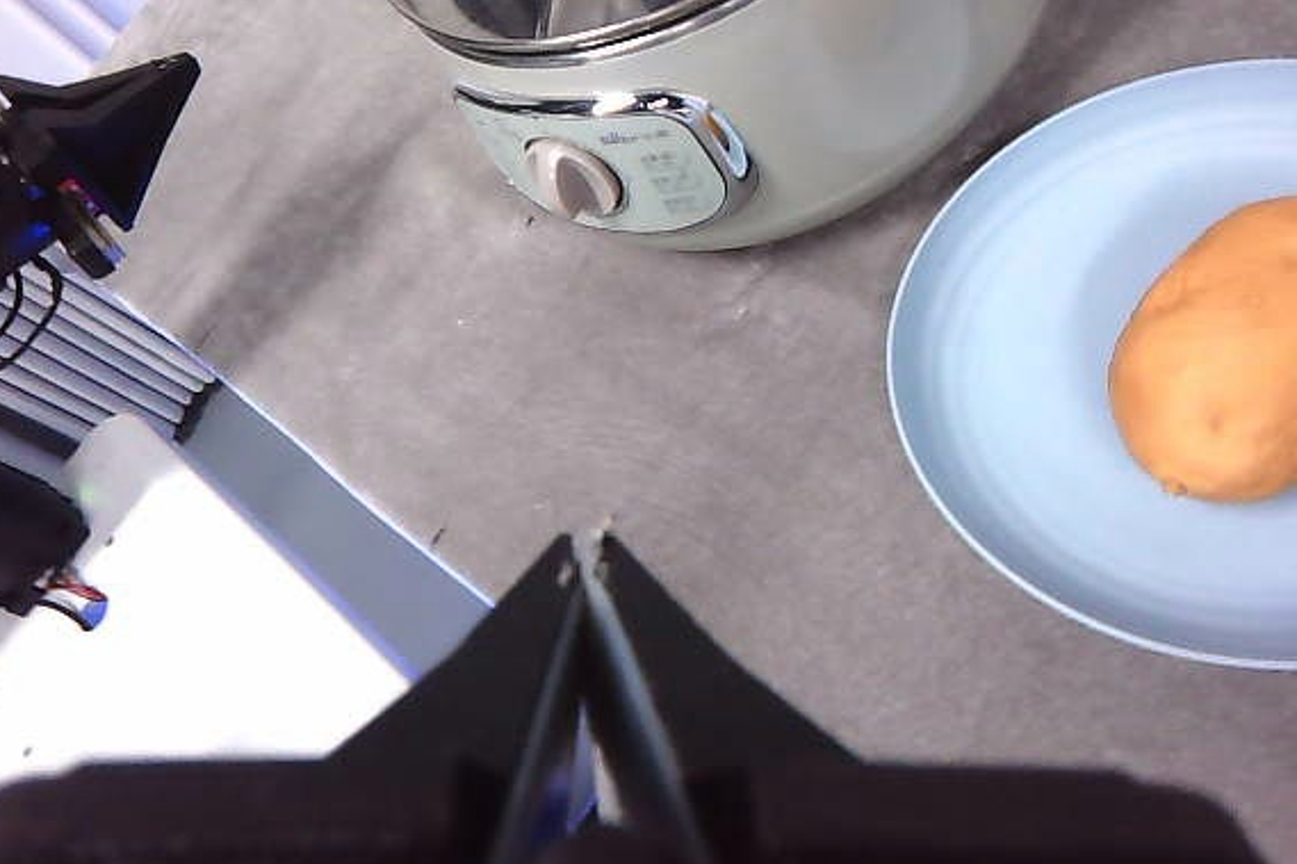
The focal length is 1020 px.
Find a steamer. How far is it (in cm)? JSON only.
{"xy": [751, 71], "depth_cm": 32.8}
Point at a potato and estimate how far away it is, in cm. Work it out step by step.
Pixel: (1211, 386)
Opposite edges: (1202, 233), (1202, 498)
Size in the image = 498 − 233 = 265 px
Real size ≈ 7.6 cm
Distance = focal length × real size / size in the image = 1020 × 7.6 / 265 = 29.3 cm
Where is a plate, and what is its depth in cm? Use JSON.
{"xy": [1001, 411], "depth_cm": 34.9}
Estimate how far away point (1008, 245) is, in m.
0.371
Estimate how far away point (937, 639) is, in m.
0.332
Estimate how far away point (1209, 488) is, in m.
0.284
